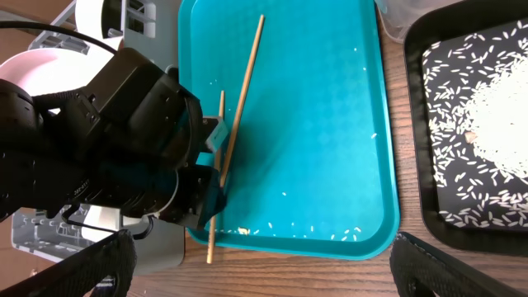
Q1. Is the black tray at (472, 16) right of the gripper or left of it?
A1. right

Q2. How far is the black tray beyond where the jaws currently end, along the gripper axis? Answer in centimetres.
A2. 16.5

Q3. In the end effector's frame, what's the up/down move from the current aim to the black tray? Answer in centimetres. Positive means up.
A3. +7.8

